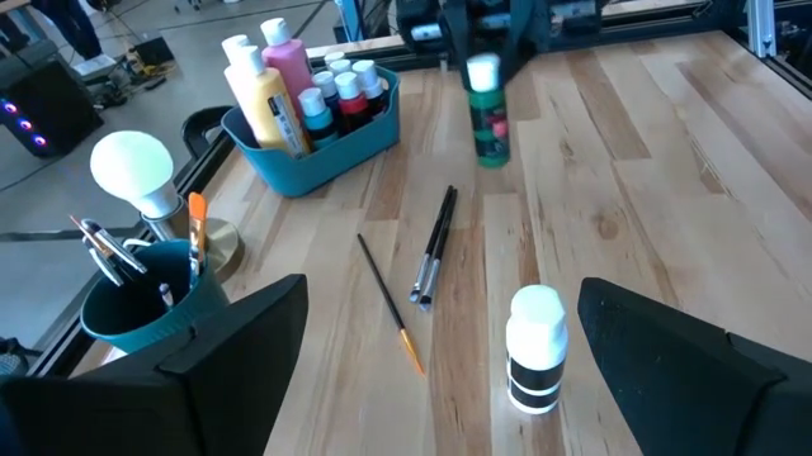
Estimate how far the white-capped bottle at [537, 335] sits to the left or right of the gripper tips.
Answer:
2.2 inches right.
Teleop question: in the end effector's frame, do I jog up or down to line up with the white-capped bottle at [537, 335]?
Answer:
Down.
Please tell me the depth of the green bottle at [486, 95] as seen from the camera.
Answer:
About 13.8 inches.
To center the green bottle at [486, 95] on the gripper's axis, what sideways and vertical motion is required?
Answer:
2.2 inches right and 1.8 inches up.
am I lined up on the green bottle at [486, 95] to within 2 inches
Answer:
No.
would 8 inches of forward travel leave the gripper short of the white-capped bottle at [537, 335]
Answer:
No.
